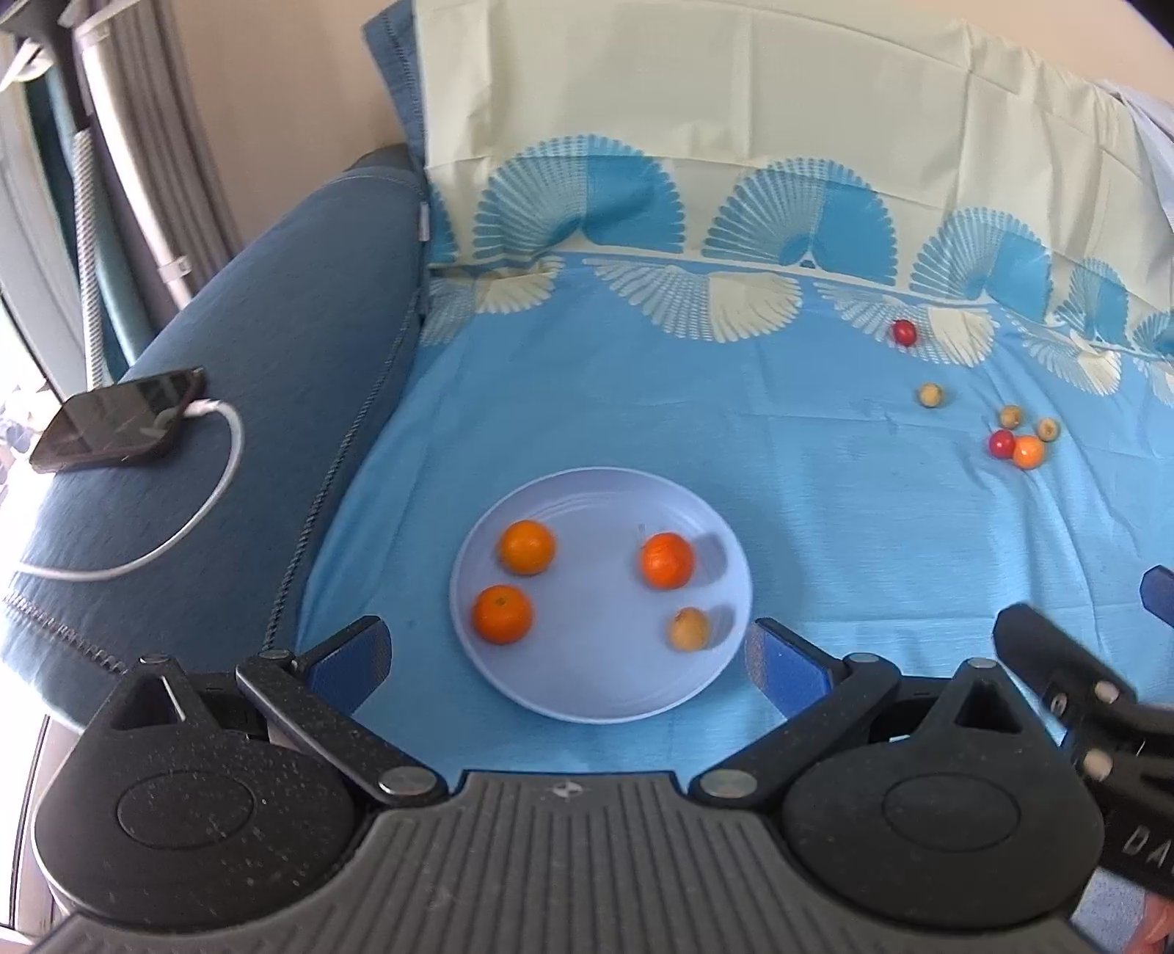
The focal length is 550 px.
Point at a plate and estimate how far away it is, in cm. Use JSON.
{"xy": [596, 657], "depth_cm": 33.3}
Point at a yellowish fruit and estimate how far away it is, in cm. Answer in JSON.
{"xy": [690, 624], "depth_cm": 32.4}
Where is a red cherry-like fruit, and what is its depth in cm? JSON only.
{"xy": [1000, 442], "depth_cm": 42.1}
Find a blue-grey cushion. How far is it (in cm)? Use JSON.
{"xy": [303, 332], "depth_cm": 38.3}
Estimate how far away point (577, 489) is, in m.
0.407
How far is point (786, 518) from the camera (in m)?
0.402
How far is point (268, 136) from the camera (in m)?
0.675
